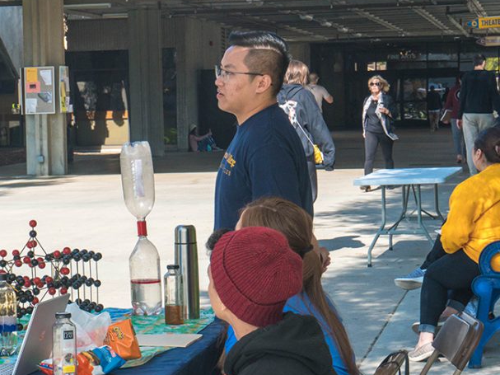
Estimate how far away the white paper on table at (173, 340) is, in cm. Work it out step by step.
Opposite edges: (136, 337), (201, 337)
Physical span across the view ≈ 23.5 cm
Span in the image = 201 − 136 = 65 px
Focal length ≈ 1840 px
Distance from the camera = focal length × physical span / span in the image = 1840 × 23.5 / 65 = 665.2 cm
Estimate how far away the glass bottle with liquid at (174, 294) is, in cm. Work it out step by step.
Opposite edges: (171, 264), (174, 325)
Physical span across the view ≈ 24.0 cm
Span in the image = √((174 − 171)² + (325 − 264)²) = 61 px
Distance from the camera = focal length × physical span / span in the image = 1840 × 24.0 / 61 = 723.9 cm
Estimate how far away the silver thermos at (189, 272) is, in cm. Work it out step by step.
Opposite edges: (183, 224), (189, 320)
Physical span across the view ≈ 38.6 cm
Span in the image = √((189 − 183)² + (320 − 224)²) = 96 px
Distance from the camera = focal length × physical span / span in the image = 1840 × 38.6 / 96 = 739.8 cm
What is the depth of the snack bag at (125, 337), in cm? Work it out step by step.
Opposite edges: (115, 322), (127, 360)
Physical span across the view ≈ 13.5 cm
Span in the image = √((127 − 115)² + (360 − 322)²) = 40 px
Distance from the camera = focal length × physical span / span in the image = 1840 × 13.5 / 40 = 621.0 cm
